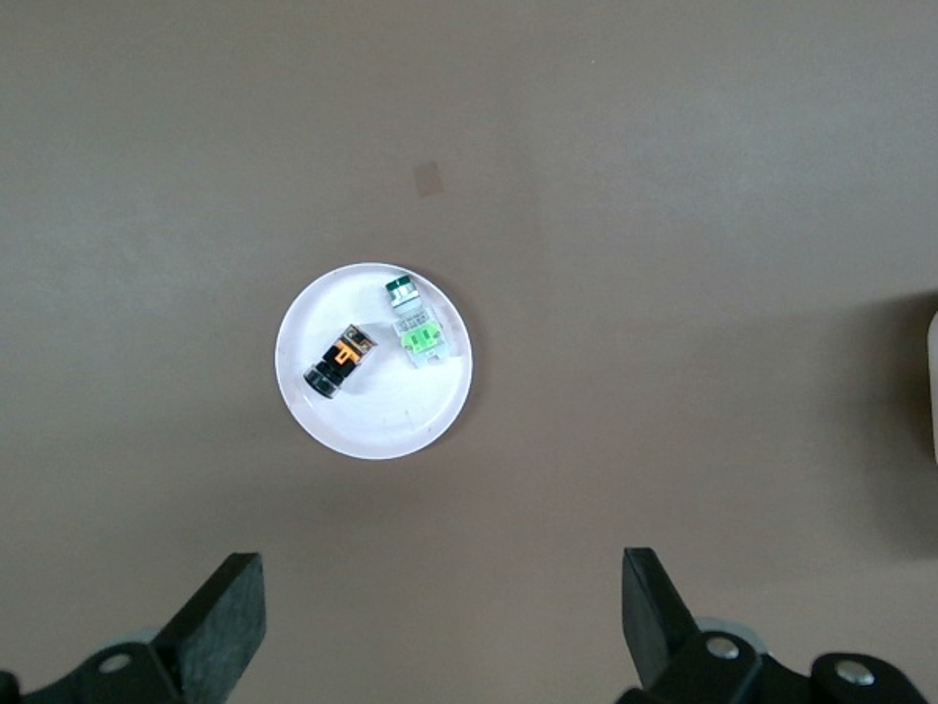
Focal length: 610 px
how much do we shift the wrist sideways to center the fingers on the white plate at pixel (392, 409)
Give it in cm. 8.1 centimetres to the left
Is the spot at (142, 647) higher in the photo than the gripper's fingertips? no
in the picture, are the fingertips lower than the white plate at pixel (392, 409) yes
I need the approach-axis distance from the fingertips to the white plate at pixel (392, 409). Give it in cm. ~42.1 centimetres
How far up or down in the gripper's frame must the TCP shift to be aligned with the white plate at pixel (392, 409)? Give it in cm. 4.8 centimetres down
